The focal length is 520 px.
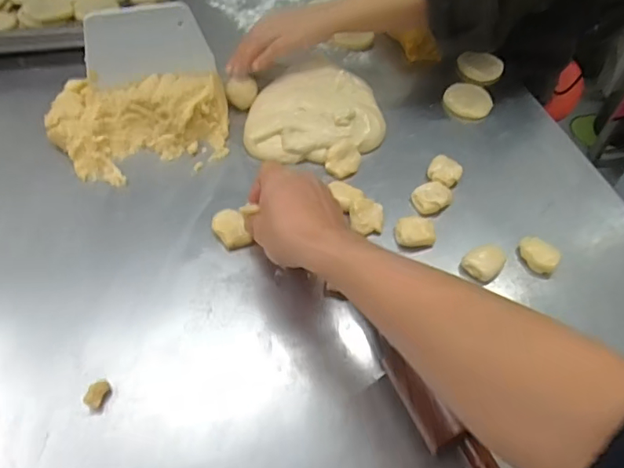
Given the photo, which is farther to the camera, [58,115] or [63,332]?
[58,115]

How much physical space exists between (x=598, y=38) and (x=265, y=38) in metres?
2.193

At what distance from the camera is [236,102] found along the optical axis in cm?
70.8

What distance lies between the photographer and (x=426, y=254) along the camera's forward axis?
0.585 meters

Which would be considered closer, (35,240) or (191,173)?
(35,240)

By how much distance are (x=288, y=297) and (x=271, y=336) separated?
0.161ft

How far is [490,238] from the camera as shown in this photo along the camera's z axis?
1.958 ft

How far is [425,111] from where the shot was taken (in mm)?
737

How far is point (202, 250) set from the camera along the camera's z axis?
1.865 ft

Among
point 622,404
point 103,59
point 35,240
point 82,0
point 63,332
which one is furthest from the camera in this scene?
point 82,0

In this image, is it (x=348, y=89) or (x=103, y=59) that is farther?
(x=348, y=89)

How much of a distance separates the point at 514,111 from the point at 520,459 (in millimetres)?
556

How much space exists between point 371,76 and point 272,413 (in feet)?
1.767

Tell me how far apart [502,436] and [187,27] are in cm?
55.4

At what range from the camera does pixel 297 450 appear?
438mm

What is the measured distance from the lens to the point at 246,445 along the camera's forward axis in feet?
1.442

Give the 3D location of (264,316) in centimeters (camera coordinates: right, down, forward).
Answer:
(-4.8, 8.1, 52.0)

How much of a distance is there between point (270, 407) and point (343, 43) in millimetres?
608

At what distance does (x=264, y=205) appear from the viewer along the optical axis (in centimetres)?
46.8

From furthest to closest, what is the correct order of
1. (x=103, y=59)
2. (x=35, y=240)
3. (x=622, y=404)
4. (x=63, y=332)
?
(x=103, y=59) → (x=35, y=240) → (x=63, y=332) → (x=622, y=404)

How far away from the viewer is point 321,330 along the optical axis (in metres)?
0.511

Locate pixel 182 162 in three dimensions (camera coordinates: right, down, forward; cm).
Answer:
(-15.9, -8.7, 64.3)

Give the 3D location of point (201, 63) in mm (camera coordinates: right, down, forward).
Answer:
(-140, -214, 659)
